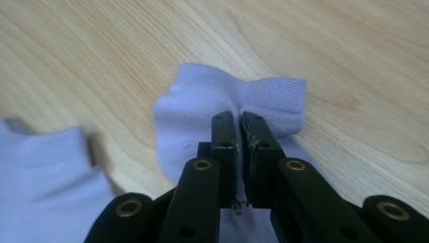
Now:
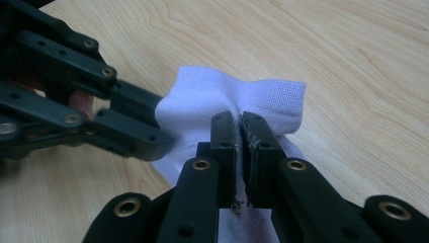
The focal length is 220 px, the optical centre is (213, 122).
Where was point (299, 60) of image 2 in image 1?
[151, 37]
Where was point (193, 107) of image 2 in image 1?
moved
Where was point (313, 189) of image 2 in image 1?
on the gripper
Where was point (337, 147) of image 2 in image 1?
hidden
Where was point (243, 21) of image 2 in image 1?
out of view
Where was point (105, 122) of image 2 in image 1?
moved
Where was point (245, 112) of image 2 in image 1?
moved
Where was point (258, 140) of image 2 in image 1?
on the gripper
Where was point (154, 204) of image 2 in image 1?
on the gripper
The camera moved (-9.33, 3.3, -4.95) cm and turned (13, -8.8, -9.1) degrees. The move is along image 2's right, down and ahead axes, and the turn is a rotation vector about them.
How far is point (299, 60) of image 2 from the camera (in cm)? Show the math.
Match in image 1: (151, 37)
Lens distortion: small
With the camera's turn undone = (151, 37) rotated by (-13, 8.8, 9.1) degrees = (198, 87)
Disparity in x = 198 − 299 = -101 px
Pixels from centre = 198 − 213 = -15 px
Depth = (focal length × move right − pixels from centre × move ahead) ÷ disparity = (220 × (-9.33) − (-15) × (-4.95)) ÷ (-101) = (-2052.6 − 74.25) ÷ (-101) = -2126.85 ÷ (-101) = 21.1 cm
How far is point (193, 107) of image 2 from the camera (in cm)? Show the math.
Match in image 1: it moved, so can't triangulate
Depth by eye ≈ 9.6 cm
